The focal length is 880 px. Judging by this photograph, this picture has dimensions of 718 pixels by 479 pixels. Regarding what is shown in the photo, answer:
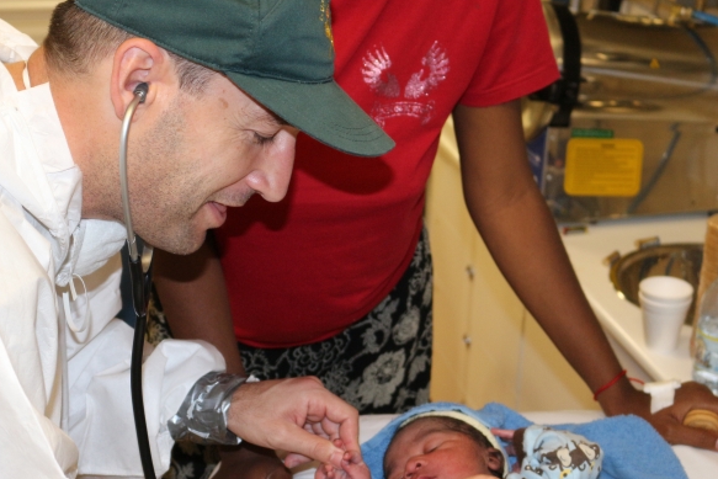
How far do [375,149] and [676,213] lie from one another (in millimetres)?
1430

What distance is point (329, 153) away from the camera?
4.63ft

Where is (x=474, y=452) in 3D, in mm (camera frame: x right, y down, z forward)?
(187, 344, 1420)

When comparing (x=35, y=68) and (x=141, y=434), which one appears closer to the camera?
(x=35, y=68)

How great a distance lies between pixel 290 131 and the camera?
3.59 feet

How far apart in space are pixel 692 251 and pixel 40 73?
1580mm

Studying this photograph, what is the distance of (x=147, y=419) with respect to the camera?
1309mm

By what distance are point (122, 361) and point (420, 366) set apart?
2.21 feet

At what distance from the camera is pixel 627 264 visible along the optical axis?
2.03 metres

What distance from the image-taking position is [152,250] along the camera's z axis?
121cm

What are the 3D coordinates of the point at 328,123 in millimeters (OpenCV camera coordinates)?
(-35, -131, 1004)

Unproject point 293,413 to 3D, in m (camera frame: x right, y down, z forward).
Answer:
(-0.10, 0.26, 1.32)

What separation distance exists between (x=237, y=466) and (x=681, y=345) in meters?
0.88

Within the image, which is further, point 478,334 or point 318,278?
point 478,334

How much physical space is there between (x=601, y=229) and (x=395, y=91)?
97 cm

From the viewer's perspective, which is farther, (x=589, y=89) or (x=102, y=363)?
(x=589, y=89)

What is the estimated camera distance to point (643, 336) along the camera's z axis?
1731mm

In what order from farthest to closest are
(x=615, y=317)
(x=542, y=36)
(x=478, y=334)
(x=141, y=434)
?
(x=478, y=334)
(x=615, y=317)
(x=542, y=36)
(x=141, y=434)

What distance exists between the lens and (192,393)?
1.34 metres

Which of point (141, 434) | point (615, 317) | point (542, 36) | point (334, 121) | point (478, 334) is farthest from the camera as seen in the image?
point (478, 334)

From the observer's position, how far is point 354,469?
1296mm

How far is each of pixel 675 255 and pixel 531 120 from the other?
466 mm

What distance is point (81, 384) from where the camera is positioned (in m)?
1.34
